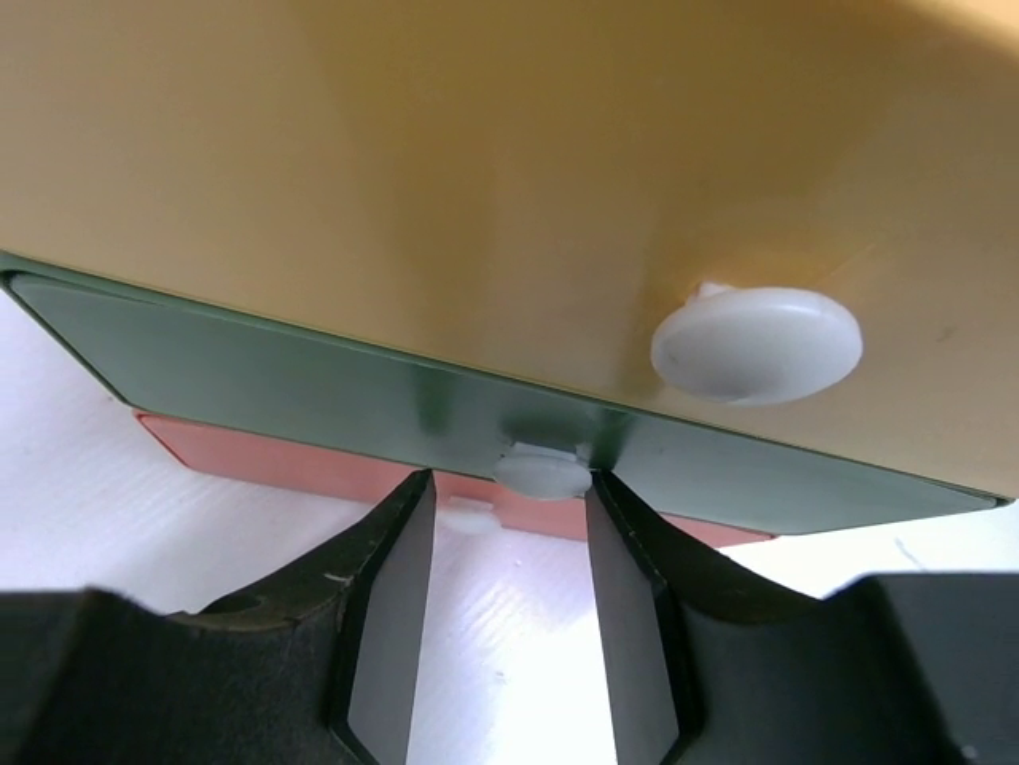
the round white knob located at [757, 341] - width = 0.022 metres
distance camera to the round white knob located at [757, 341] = 0.066 metres
